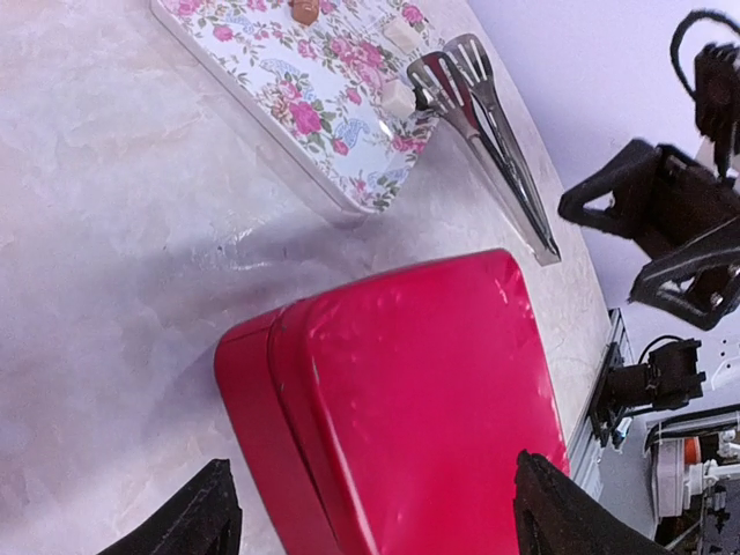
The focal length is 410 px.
Question: What two moves in the plane normal to the approach direction would put the TCP in line with the floral tray at (x=309, y=81)?
(a) 42 millimetres to the left, then 95 millimetres down
(b) 42 millimetres to the right, then 95 millimetres down
(c) 42 millimetres to the right, then 95 millimetres up
(d) 42 millimetres to the left, then 95 millimetres up
Answer: d

Question: Where is the red lid at (x=412, y=376) left-right relative to the gripper fingers, and how far in millimeters? Roughly is fine.
Answer: 15 millimetres to the right

